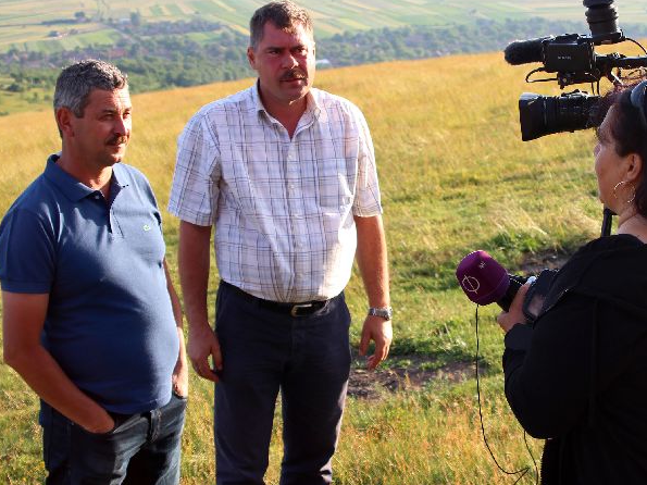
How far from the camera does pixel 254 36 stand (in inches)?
132

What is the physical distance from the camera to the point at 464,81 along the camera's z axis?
56.2ft

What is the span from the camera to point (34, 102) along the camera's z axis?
152 feet

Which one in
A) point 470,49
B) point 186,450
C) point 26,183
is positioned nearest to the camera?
point 186,450

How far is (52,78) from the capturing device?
192 ft

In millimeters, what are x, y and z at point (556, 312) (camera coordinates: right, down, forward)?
(484, 146, 1885)

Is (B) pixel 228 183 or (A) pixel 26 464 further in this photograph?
(A) pixel 26 464

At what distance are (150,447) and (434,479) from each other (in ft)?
4.56

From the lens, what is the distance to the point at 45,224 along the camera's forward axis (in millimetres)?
2914

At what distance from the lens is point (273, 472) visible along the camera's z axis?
4486 mm

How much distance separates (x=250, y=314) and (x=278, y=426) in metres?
2.01

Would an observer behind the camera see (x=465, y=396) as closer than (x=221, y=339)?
No

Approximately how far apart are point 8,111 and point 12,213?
41.6m

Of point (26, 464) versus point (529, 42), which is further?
point (26, 464)

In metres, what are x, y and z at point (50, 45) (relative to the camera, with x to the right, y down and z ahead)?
(-22.89, -16.63, 78.92)

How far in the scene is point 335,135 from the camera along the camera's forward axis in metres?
3.48

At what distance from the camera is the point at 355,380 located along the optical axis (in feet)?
19.7

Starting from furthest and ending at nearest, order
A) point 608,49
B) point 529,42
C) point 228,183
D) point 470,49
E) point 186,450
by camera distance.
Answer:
point 470,49, point 608,49, point 186,450, point 228,183, point 529,42

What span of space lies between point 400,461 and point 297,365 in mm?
1054

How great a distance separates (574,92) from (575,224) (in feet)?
18.4

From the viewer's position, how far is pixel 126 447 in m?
3.16

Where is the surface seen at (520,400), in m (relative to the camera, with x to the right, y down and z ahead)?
(0.42, 0.34, 1.96)

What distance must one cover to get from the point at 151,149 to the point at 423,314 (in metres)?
8.43
